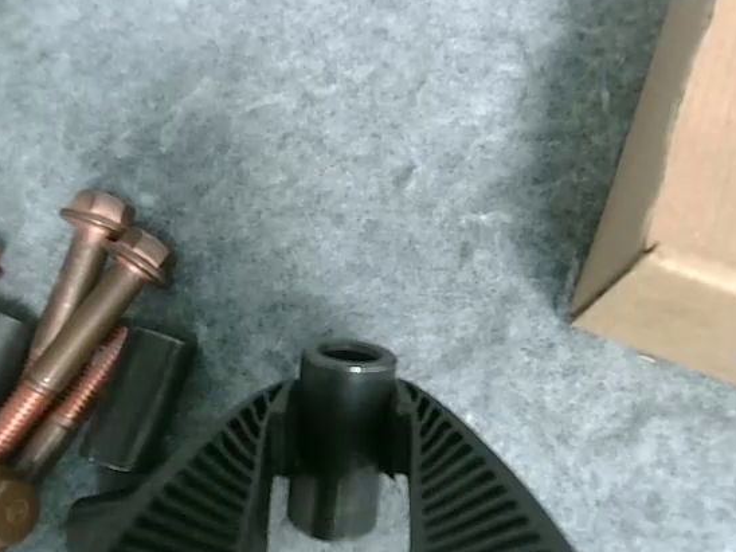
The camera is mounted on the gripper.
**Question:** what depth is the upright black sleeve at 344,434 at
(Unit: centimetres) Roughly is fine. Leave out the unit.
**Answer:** 12

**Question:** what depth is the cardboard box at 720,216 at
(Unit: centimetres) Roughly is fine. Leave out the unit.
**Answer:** 11

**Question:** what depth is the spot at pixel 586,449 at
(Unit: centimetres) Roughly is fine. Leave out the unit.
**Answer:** 14

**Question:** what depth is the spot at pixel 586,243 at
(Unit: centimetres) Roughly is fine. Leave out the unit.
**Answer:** 16

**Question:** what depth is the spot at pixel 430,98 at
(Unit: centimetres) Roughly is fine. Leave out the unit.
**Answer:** 18

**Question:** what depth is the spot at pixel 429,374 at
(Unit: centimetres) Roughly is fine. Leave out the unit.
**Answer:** 15

